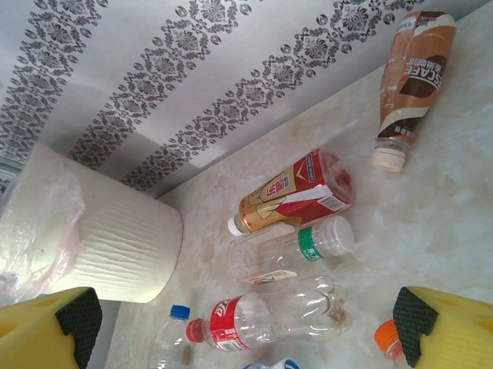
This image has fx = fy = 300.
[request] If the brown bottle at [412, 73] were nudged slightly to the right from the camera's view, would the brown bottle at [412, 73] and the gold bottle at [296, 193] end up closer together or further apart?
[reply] further apart
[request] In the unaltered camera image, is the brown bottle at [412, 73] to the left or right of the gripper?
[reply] right
